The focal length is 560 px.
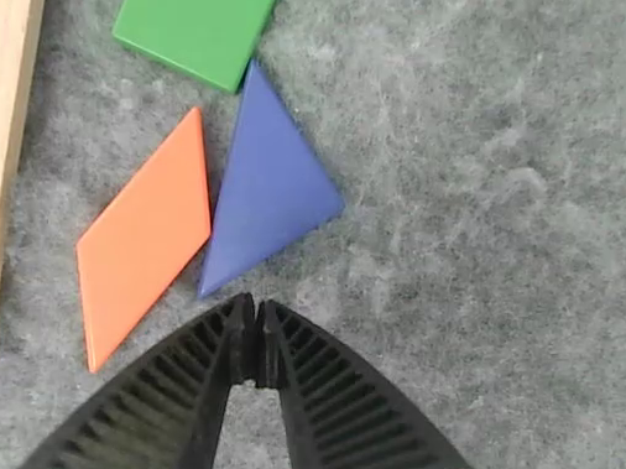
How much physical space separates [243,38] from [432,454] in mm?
114

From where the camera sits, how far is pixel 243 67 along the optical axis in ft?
0.499

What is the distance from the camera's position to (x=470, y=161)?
6.73 inches

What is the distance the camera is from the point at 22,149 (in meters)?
0.151

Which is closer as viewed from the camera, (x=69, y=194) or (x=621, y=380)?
(x=69, y=194)

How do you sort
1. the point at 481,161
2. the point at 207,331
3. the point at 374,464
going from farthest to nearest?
1. the point at 481,161
2. the point at 207,331
3. the point at 374,464

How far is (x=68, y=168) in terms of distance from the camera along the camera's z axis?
153 millimetres

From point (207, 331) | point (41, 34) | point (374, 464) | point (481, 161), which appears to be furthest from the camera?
point (481, 161)

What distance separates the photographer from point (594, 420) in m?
0.185

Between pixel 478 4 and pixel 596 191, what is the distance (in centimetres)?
6.7

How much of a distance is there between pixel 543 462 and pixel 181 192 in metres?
0.140

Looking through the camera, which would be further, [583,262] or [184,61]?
[583,262]

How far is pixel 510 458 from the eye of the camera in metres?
0.182

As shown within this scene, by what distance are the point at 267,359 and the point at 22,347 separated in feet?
0.260

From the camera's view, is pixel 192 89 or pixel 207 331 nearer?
pixel 207 331

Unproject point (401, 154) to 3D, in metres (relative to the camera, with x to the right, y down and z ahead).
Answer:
(0.026, -0.024, 0.168)

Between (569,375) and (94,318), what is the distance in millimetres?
144

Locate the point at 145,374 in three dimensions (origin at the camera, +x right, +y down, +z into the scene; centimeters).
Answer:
(-3.1, 2.6, 10.5)

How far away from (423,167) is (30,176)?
0.113 meters

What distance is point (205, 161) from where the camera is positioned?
0.521ft

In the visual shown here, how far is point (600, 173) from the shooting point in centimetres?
17.8

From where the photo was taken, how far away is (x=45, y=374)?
157 mm

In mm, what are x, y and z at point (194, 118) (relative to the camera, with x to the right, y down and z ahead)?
(-32, -32, 152)
